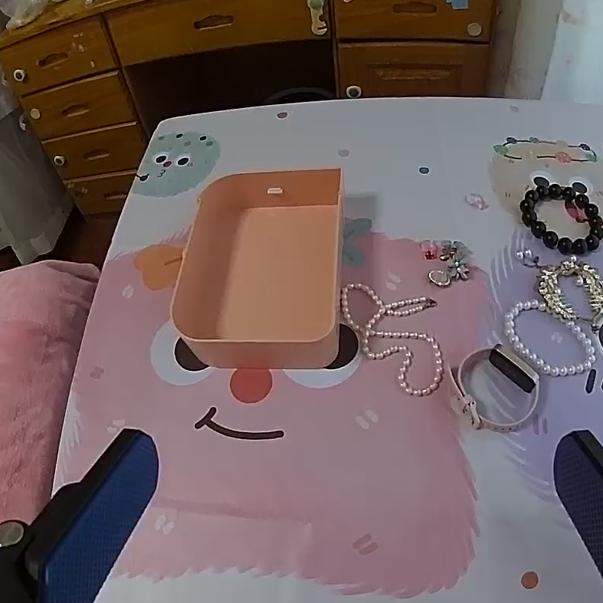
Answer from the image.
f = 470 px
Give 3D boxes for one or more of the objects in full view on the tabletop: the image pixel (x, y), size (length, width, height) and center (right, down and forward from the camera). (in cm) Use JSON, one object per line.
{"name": "pink plastic tray", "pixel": [257, 286], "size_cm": [18.7, 13.2, 4.5], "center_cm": [-3.3, -3.2, 39.6]}

